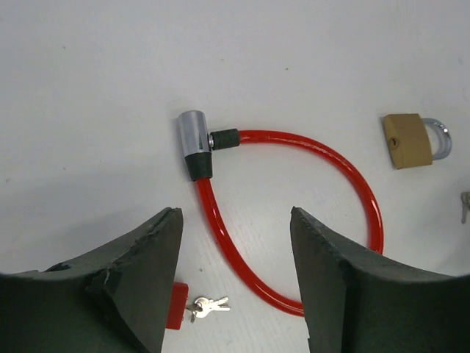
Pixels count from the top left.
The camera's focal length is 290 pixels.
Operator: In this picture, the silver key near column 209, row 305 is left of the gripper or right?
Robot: left
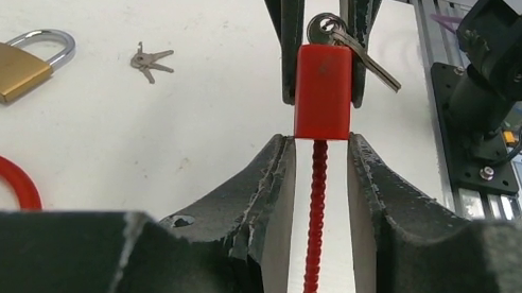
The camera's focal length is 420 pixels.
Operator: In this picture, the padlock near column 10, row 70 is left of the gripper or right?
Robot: left
